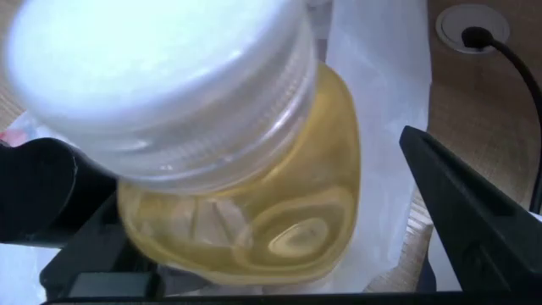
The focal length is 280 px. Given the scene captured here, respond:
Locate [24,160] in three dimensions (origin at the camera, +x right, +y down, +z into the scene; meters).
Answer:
(-0.066, 0.002, 0.074)

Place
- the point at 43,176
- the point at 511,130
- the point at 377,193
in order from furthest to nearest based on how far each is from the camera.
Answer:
the point at 511,130 > the point at 377,193 > the point at 43,176

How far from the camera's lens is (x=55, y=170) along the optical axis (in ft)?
0.237

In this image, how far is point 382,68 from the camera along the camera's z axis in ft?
0.556

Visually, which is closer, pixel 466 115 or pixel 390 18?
pixel 390 18

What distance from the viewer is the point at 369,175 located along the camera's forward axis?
16.3 centimetres

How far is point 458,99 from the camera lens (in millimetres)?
213

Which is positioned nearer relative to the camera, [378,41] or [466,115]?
[378,41]

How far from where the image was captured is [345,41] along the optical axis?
0.183m

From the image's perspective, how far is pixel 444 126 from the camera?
204 mm

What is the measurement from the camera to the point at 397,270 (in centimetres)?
16.7

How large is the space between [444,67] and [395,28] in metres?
0.090

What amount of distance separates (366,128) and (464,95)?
0.104 meters

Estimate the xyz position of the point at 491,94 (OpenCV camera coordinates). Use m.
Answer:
(0.170, -0.044, 0.211)

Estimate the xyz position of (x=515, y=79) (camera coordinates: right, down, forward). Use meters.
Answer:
(0.190, -0.057, 0.214)

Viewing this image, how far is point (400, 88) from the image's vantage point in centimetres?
16.6

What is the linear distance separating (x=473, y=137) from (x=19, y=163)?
0.807 ft

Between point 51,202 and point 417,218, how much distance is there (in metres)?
0.186

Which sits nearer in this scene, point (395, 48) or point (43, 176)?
point (43, 176)

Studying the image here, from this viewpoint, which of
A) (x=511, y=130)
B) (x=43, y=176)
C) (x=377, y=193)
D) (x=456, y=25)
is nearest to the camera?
(x=43, y=176)

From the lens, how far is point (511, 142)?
0.192 m

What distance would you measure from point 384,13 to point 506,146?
126mm

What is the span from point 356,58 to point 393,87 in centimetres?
3.1
